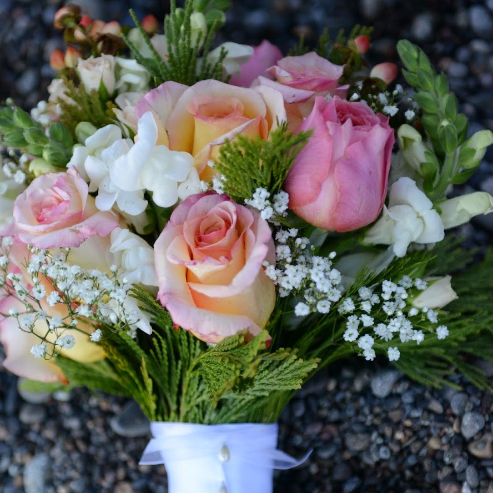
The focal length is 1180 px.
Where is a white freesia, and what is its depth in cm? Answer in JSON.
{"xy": [151, 166], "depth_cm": 56.3}
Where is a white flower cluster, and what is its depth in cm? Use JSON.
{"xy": [388, 317], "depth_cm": 61.0}
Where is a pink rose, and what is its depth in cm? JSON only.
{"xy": [214, 267], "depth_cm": 54.7}
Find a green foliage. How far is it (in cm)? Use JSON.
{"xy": [198, 19], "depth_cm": 61.1}
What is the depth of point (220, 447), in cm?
65.5
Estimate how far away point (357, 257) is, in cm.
61.7
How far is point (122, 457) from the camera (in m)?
0.782
